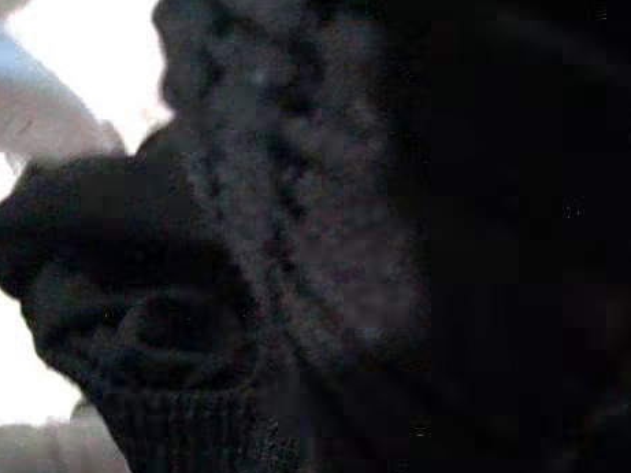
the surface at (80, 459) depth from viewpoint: 29.4 cm
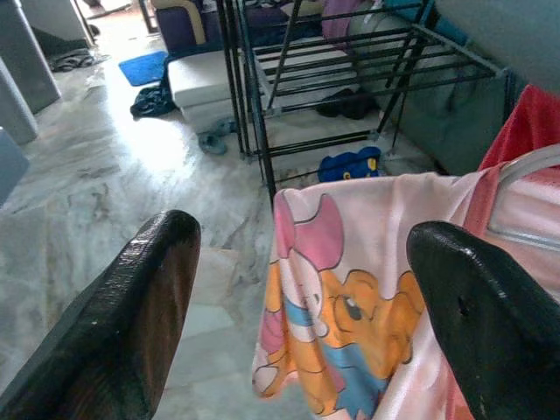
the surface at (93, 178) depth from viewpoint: 141.6 cm
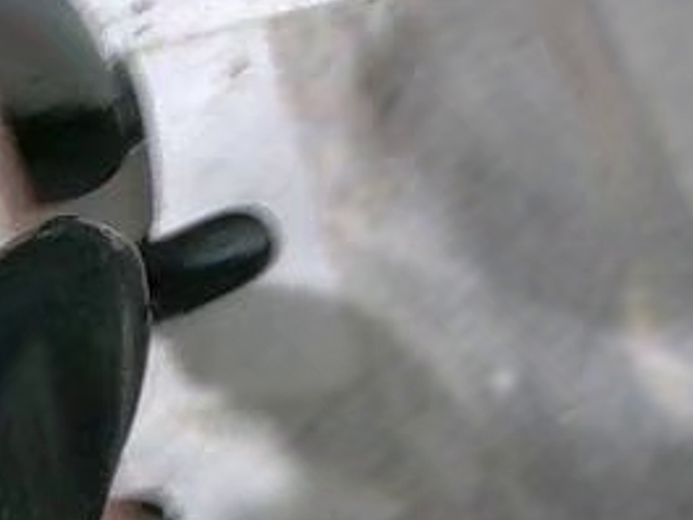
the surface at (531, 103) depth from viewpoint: 92.3 cm
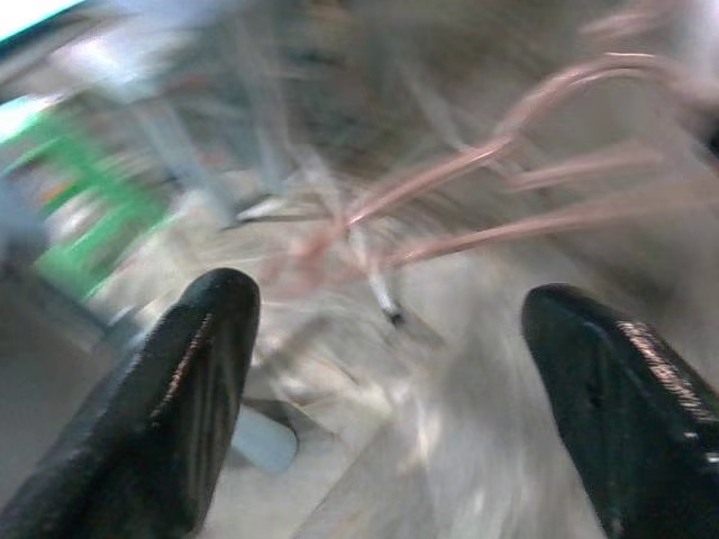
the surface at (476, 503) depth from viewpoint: 72.2 cm
